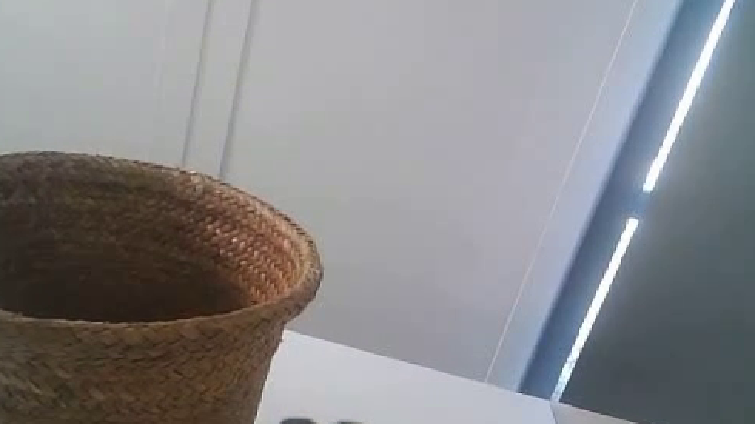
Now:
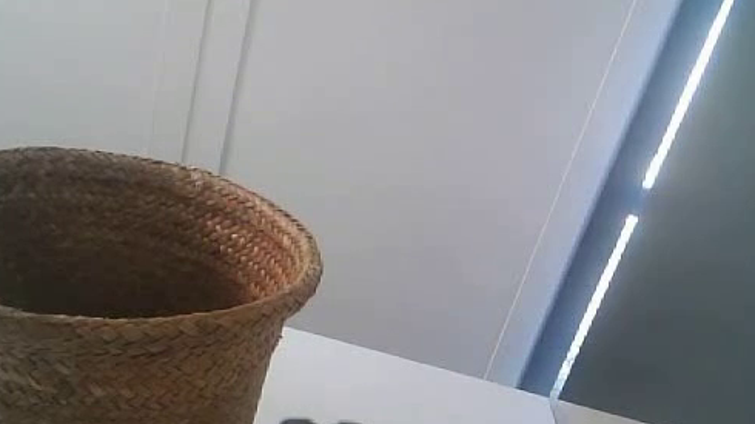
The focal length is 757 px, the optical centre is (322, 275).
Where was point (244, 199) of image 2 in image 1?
[244, 203]
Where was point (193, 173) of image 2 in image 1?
[193, 177]
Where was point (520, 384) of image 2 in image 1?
[520, 387]
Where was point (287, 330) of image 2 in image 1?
[287, 334]
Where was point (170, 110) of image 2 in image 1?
[170, 113]
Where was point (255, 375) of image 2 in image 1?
[255, 379]
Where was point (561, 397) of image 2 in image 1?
[562, 400]
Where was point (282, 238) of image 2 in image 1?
[282, 242]
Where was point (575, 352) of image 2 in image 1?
[576, 355]
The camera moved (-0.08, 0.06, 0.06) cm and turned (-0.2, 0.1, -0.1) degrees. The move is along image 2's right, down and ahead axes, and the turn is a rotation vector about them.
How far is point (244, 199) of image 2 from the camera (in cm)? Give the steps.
In image 1: (244, 203)
Lens distortion: small
With the camera's turn undone = (244, 203) rotated by (0.2, -0.1, 0.1) degrees = (243, 200)
Shift in x = 243 − 244 = -1 px, too small to triangulate
Estimated depth ≈ 56.1 cm
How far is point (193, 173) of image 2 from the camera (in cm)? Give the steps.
In image 1: (193, 177)
Lens distortion: small
With the camera's turn undone = (193, 177) rotated by (0.2, -0.1, 0.1) degrees = (192, 174)
Shift in x = 192 − 193 = -1 px, too small to triangulate
Estimated depth ≈ 57.5 cm
